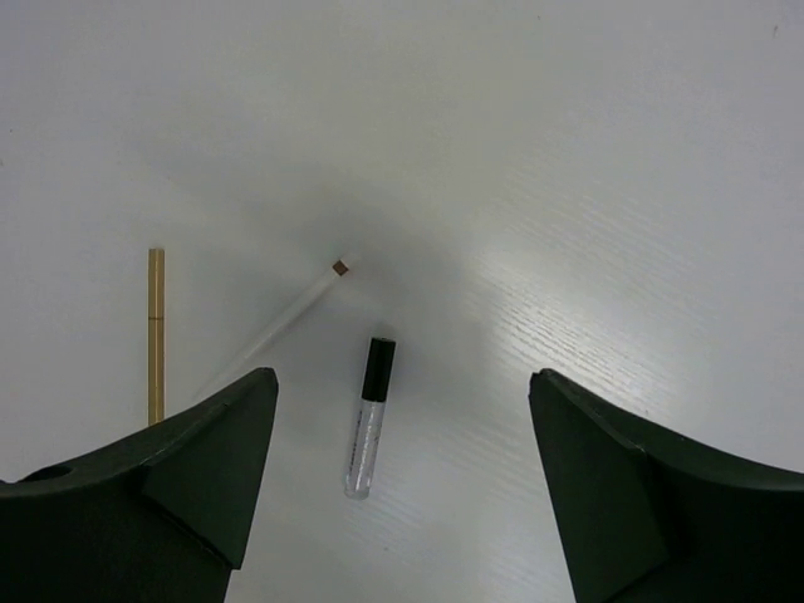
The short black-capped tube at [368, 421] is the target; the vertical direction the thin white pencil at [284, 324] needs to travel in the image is down.
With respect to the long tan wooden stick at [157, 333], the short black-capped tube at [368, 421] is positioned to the right in the frame.
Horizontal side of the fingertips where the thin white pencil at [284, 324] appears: left
